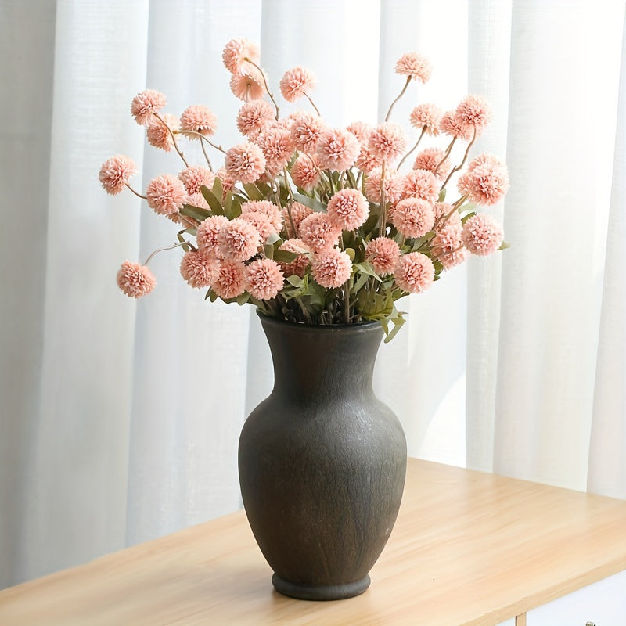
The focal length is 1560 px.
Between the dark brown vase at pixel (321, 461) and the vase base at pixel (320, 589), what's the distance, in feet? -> ~0.4 ft
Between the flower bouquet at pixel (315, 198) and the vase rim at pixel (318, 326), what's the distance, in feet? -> ~0.4 ft
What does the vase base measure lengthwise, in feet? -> ~0.3 ft
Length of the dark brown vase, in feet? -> ~0.9 ft
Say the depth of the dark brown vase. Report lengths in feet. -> ~4.8 ft
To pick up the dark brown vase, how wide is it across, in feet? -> ~0.5 ft
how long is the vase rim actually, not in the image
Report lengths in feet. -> ~0.4 ft
